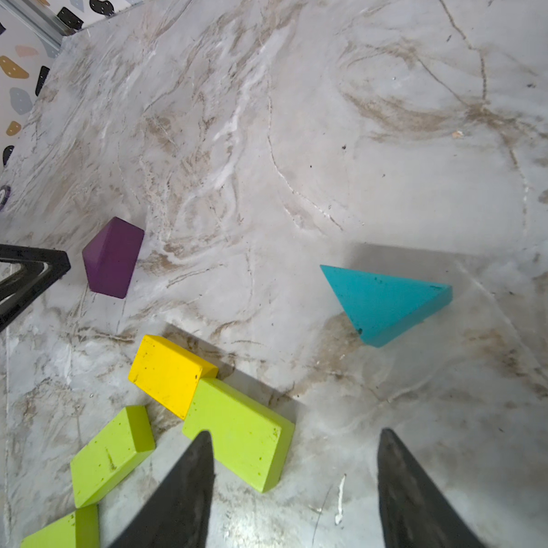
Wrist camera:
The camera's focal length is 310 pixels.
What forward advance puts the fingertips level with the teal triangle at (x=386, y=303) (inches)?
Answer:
Something like 1.9in.
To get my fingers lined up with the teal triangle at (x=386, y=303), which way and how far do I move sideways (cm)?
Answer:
My estimate is 3.7cm to the right.
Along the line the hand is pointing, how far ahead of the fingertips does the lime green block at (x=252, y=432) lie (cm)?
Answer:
About 4.2cm.
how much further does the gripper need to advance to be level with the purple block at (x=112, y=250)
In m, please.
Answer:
Approx. 0.159m.
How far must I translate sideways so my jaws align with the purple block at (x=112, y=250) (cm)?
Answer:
For the purple block at (x=112, y=250): 14.6cm to the left.
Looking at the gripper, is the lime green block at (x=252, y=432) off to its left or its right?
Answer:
I'd say left.
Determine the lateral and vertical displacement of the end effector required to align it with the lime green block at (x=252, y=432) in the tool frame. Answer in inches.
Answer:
To center the lime green block at (x=252, y=432) on the tool axis, the gripper moves 0.9in to the left and 1.9in down.
